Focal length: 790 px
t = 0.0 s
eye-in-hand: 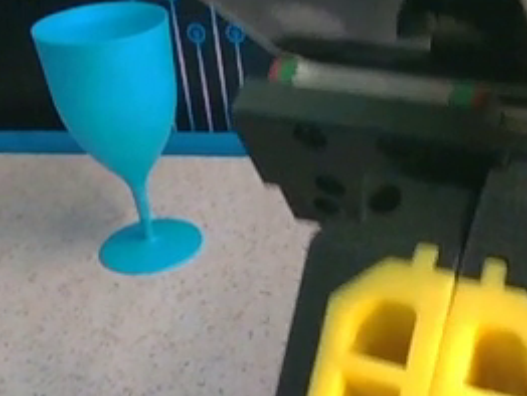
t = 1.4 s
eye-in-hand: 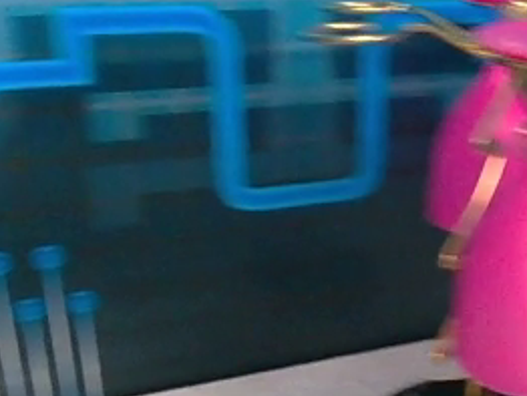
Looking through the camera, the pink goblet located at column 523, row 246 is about 0.351 m away.
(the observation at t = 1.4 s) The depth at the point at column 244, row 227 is 0.626 m.
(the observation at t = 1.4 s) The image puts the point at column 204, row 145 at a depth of 0.597 m.
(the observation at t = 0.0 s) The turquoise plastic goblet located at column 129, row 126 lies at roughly 0.513 m from the camera.
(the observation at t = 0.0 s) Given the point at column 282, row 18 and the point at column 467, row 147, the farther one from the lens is the point at column 467, row 147.
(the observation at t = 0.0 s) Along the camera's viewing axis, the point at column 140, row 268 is 0.566 m out.
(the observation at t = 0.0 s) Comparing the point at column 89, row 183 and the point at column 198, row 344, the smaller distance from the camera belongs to the point at column 198, row 344.
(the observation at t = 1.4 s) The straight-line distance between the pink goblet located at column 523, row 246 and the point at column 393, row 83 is 0.296 m.
